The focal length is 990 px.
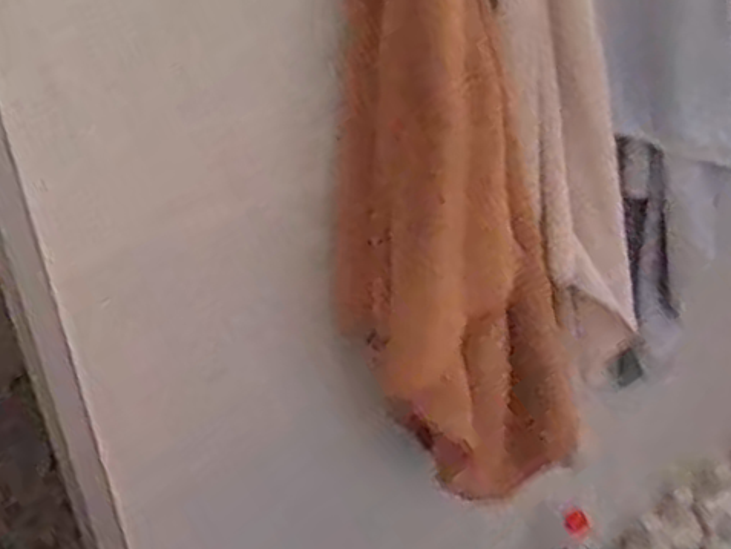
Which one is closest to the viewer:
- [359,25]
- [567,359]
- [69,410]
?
[359,25]

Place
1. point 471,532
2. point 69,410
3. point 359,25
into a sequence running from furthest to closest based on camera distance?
point 471,532 → point 69,410 → point 359,25

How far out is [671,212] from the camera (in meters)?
1.160

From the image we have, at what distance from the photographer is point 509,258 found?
105.5 centimetres

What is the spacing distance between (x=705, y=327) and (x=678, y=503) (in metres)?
0.304

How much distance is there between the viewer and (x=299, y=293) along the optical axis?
1220mm

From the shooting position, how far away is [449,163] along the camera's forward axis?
3.077 ft

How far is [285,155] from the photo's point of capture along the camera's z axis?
107.4cm

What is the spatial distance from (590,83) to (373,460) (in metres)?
0.629

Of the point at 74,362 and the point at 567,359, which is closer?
the point at 74,362

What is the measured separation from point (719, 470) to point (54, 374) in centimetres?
126.8

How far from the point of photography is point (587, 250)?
3.647 feet

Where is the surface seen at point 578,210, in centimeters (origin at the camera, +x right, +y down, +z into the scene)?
(23.4, -7.2, 108.1)

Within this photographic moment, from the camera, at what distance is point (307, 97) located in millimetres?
1030

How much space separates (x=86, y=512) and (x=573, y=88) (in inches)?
27.39

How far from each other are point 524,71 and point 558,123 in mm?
73

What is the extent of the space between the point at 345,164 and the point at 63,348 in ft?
1.106

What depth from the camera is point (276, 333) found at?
1.244 m

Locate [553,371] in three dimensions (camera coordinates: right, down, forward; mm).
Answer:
(221, 110, 1174)

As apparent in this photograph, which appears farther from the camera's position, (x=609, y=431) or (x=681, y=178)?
(x=609, y=431)

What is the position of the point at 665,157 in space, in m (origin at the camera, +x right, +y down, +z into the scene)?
(0.344, -0.135, 1.117)

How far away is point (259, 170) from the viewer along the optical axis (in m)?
1.075

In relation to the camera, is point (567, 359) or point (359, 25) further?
point (567, 359)
